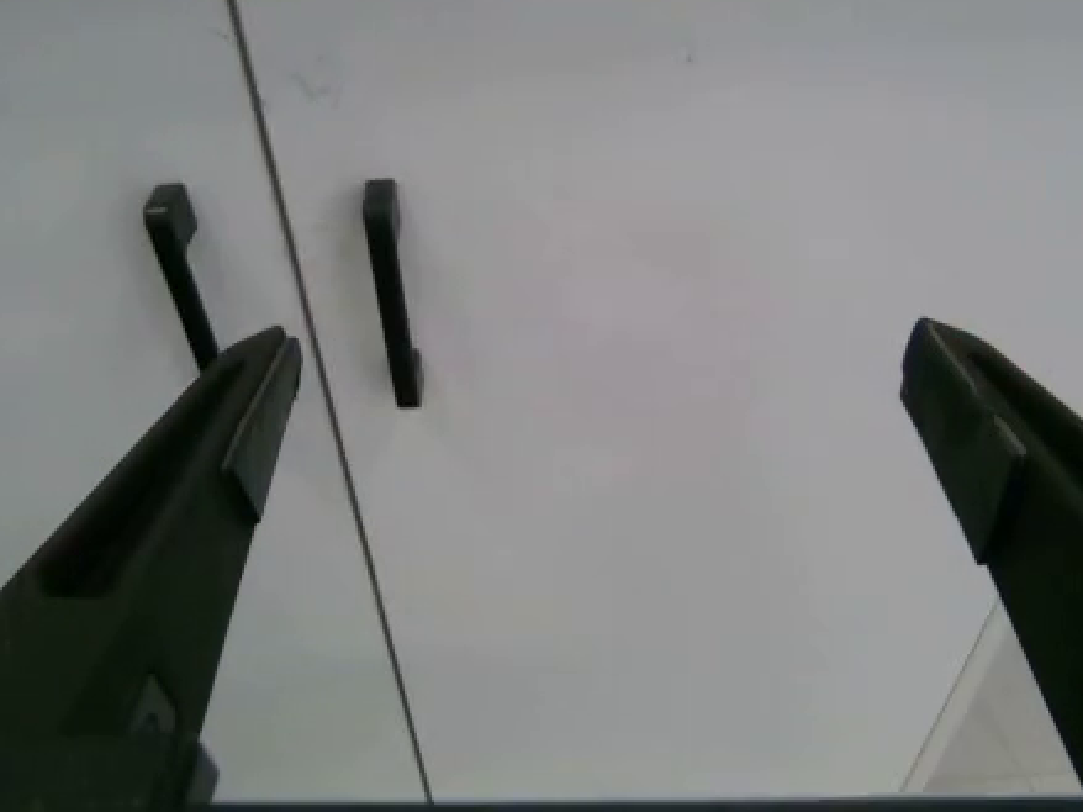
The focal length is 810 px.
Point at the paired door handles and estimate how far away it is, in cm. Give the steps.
Location: (391, 294)
Edge pixels: (376, 182), (409, 406)
Span in the image = sqrt((409 - 376)^2 + (406 - 182)^2) = 226 px
Real span ≈ 9.6 cm
Distance = focal length * real span / span in the image = 810 * 9.6 / 226 = 34.4 cm
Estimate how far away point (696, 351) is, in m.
0.360
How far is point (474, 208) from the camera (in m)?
0.319
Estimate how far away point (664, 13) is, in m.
0.276
